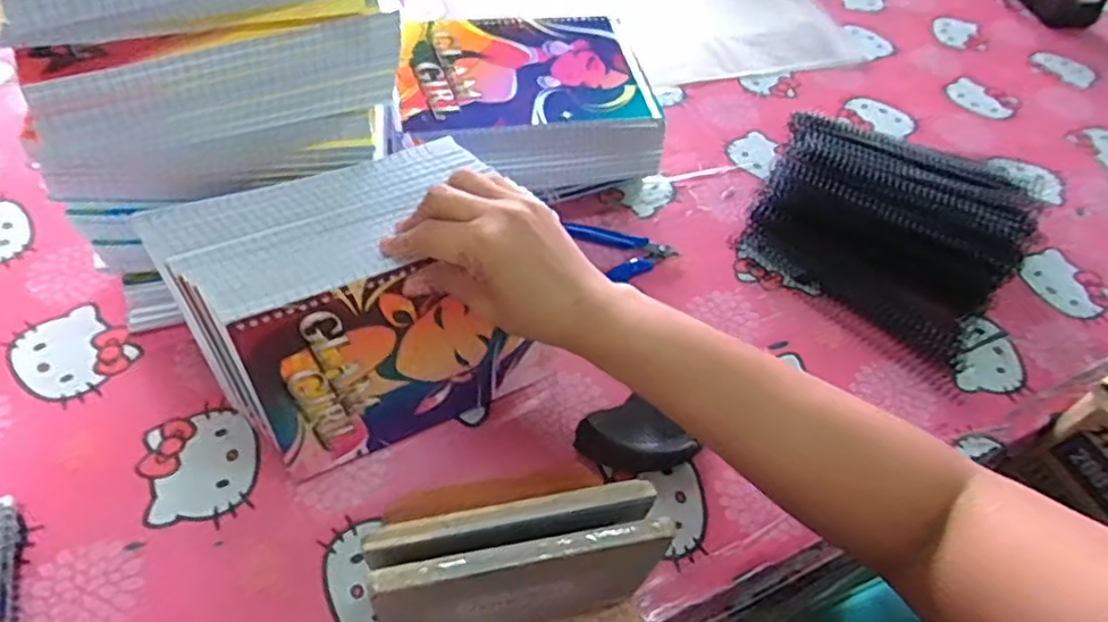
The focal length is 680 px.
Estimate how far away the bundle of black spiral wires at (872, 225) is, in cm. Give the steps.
Endpoints: (779, 155), (1011, 278)
Real span: about 24.2 cm
Span in the image = sqrt((1011 - 779)^2 + (278 - 155)^2) = 263 px
Distance = focal length * real span / span in the image = 680 * 24.2 / 263 = 62.6 cm
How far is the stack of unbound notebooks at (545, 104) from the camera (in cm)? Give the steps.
Endpoints: (395, 111), (661, 107)
Real span: about 23.1 cm
Span in the image = sqrt((661 - 395)^2 + (111 - 107)^2) = 266 px
Distance = focal length * real span / span in the image = 680 * 23.1 / 266 = 59.1 cm
